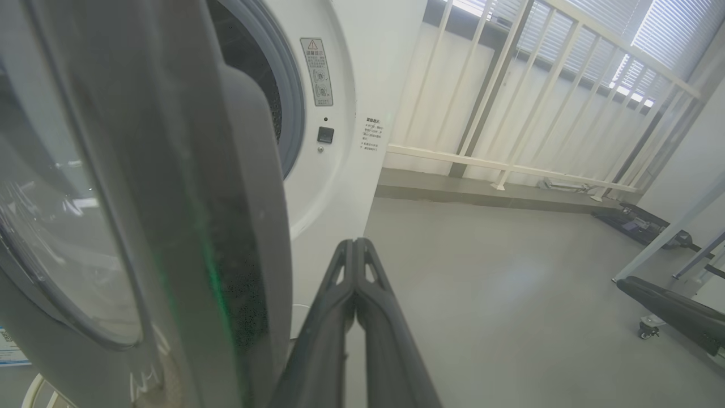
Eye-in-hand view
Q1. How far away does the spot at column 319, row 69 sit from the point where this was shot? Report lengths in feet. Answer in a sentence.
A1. The camera is separated from the spot at column 319, row 69 by 1.1 feet.

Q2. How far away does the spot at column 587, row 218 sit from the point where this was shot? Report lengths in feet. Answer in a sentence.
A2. The camera is separated from the spot at column 587, row 218 by 5.3 feet.

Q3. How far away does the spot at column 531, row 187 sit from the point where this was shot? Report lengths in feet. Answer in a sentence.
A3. The camera is separated from the spot at column 531, row 187 by 5.2 feet.

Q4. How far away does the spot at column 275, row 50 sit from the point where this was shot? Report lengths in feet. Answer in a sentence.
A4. The camera is separated from the spot at column 275, row 50 by 1.1 feet.

